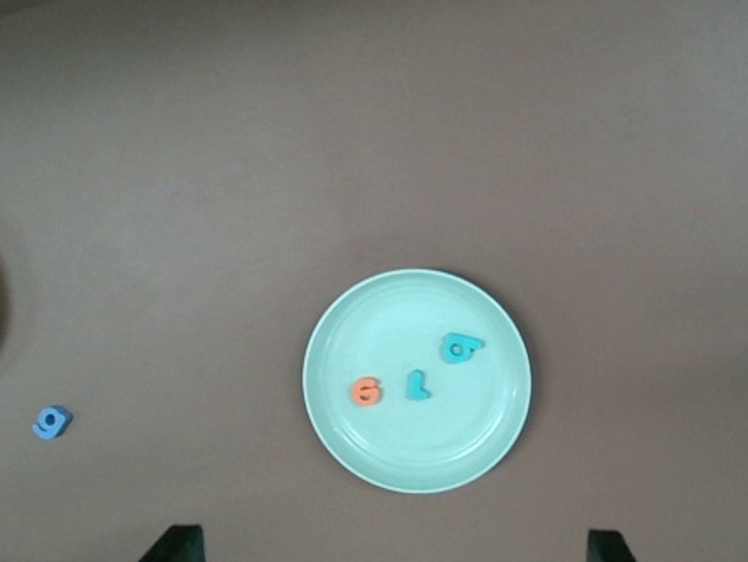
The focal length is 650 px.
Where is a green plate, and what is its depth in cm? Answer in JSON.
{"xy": [409, 323], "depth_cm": 57.9}
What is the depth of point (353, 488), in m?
0.607
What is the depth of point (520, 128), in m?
0.555
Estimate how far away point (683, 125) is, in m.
0.545
